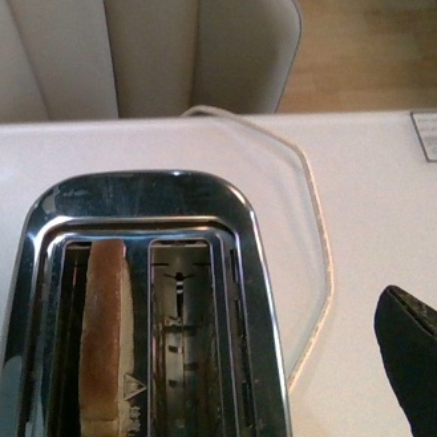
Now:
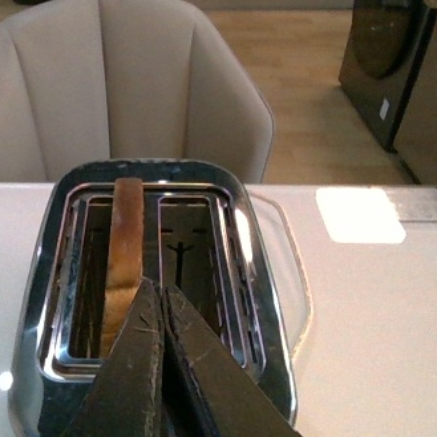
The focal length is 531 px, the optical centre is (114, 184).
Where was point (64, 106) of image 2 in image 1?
[53, 15]
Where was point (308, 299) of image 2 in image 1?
[330, 271]
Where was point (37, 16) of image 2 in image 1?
out of view
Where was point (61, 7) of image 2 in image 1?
out of view
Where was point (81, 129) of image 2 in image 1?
[76, 39]
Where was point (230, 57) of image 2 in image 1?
out of view
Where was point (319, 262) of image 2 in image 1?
[345, 220]
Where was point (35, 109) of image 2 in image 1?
[19, 23]
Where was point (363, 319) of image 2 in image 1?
hidden
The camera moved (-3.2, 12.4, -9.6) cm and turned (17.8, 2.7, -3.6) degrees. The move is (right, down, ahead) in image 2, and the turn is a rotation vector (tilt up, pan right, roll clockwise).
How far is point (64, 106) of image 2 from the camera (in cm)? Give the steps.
In image 1: (53, 15)
Lens distortion: small
Without the rotation = (53, 15) rotated by (-17.8, -2.7, 3.6) degrees = (36, 181)
Disparity in y = 181 - 106 = 75 px
Pixels from centre = 181 - 184 = -3 px
Depth = (focal length * move down - pixels from centre * move ahead) / disparity = (531 * 12.4 - (-3) * (-9.6)) / 75 = (6584.4 - 28.8) / 75 = 6555.6 / 75 = 87.4 cm
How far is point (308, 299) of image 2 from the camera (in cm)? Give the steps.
In image 1: (330, 271)
Lens distortion: small
Without the rotation = (330, 271) rotated by (-17.8, -2.7, 3.6) degrees = (312, 467)
Disparity in y = 467 - 299 = 168 px
Pixels from centre = 467 - 184 = 283 px
Depth = (focal length * move down - pixels from centre * move ahead) / disparity = (531 * 12.4 - 283 * (-9.6)) / 168 = (6584.4 - (-2716.8)) / 168 = 9301.2 / 168 = 55.4 cm
